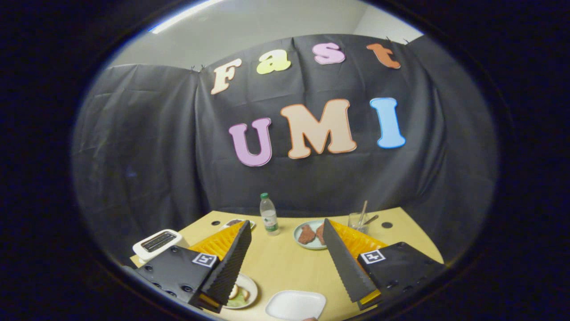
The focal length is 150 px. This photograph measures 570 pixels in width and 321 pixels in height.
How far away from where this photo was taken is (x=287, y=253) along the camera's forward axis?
44.0 cm

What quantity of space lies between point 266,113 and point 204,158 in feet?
1.958

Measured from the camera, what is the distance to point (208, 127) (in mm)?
917

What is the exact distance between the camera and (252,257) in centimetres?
41.8

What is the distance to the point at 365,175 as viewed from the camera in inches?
26.46

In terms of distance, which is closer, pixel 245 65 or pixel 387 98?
pixel 387 98

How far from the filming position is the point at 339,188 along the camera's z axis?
0.726 m

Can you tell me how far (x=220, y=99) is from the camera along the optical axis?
0.832m

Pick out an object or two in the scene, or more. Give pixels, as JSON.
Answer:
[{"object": "small plate", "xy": [252, 291]}, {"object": "white tray", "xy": [296, 305]}, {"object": "toaster", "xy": [156, 243]}]

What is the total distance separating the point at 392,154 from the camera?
604 mm

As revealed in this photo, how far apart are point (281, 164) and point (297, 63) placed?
0.684m

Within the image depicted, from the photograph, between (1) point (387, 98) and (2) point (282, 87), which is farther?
(2) point (282, 87)

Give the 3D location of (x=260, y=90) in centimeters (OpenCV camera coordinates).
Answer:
(-16.9, -50.8, 73.2)

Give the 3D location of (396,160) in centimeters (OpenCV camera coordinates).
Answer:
(54.6, -3.3, 60.3)

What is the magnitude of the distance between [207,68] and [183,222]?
4.734 feet

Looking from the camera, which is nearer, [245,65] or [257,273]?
[257,273]

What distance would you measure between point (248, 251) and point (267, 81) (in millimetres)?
970

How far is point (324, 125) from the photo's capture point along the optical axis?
67.6 cm
